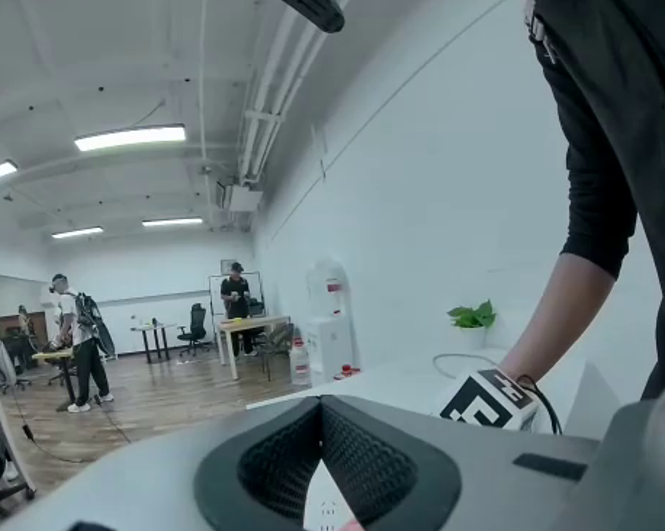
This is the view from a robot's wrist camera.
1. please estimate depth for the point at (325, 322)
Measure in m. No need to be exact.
The depth is 1.66 meters.
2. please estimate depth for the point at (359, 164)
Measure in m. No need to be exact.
The depth is 1.57 meters.
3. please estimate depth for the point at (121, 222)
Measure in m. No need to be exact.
The depth is 3.74 meters.
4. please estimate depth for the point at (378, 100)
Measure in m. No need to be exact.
The depth is 1.32 meters.
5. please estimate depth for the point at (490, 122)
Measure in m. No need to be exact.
The depth is 0.76 meters.
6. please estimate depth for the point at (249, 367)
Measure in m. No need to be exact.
The depth is 3.04 meters.
